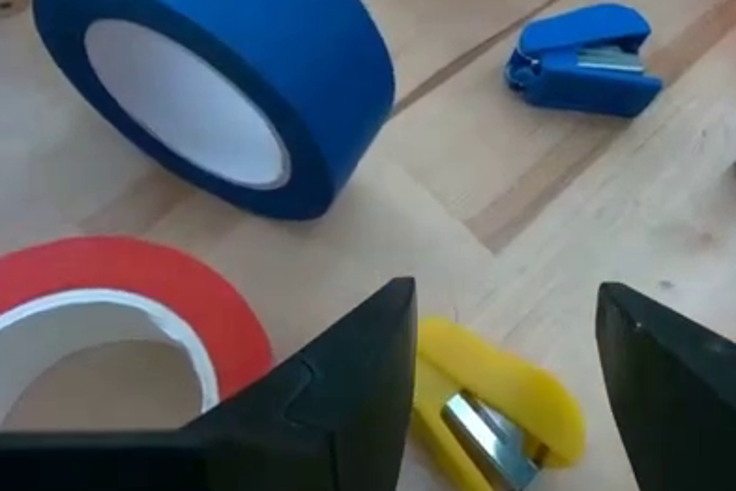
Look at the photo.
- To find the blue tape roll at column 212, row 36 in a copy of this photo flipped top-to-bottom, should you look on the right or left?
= left
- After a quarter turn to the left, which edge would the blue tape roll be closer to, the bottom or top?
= bottom
